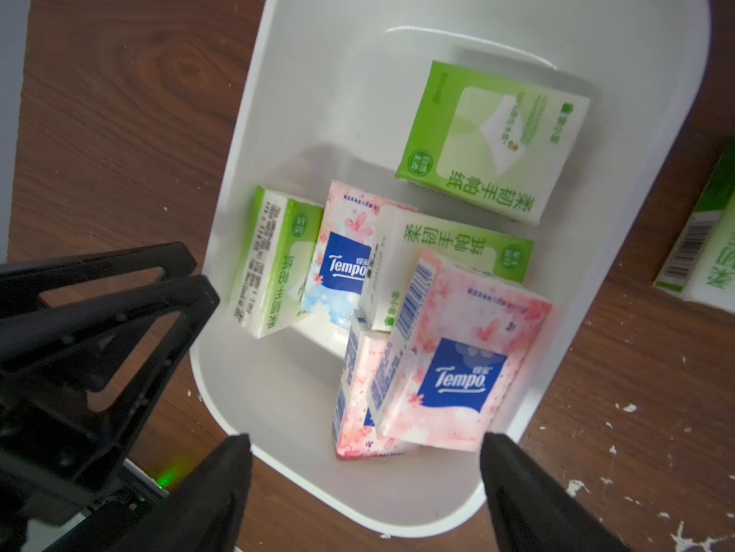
Give me the depth of the pink packet at (456,364). Answer in a sentence. -> The camera is 0.131 meters from the pink packet at (456,364).
How far off is the spot at (262,262) from whoever took this picture? Tell me briefly. -> Roughly 0.163 meters from the viewpoint.
From the camera's point of view, is the spot at (230,533) or the spot at (524,420) farther away? Answer in a sentence. -> The spot at (524,420) lies farther out.
How much distance lies between the pink packet at (456,364) and the spot at (534,368), point to point? Tell me briefly. -> Close to 0.030 meters.
distance from camera to the spot at (534,368)? Answer in a sentence. -> It's 0.127 meters away.
the depth at the spot at (500,533)? Answer in a sentence. -> The depth is 0.084 meters.
If I'm looking through this camera, how far away is the spot at (350,469)? Answer in a sentence. -> The depth is 0.172 meters.
